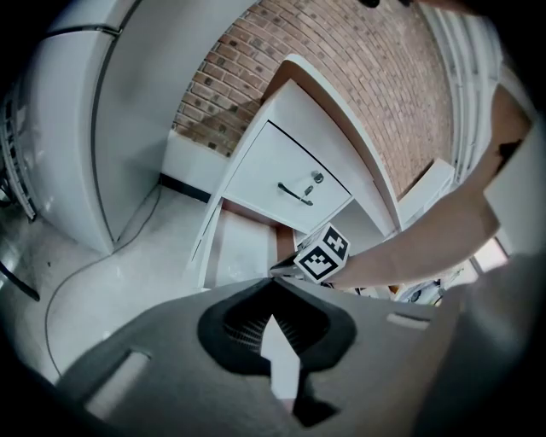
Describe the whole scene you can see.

You are looking through a fisheye view at a pale cabinet with a closed front and an open drawer below it, set against a brick-patterned wall. A large white appliance-like unit stands on the left with a cable running across the light floor nearby. Your gripper is at the bottom of the view, and a white block with black-and-white square markers is near the open drawer.

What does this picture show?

It shows a gripper's wide-angle view of a pale cabinet with an open drawer, with a marker-covered block beside it and a brick-patterned wall behind.

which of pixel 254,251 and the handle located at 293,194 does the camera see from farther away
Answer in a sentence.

Seen from the camera, of pixel 254,251 and the handle located at 293,194 the further one is pixel 254,251.

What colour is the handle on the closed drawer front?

Black

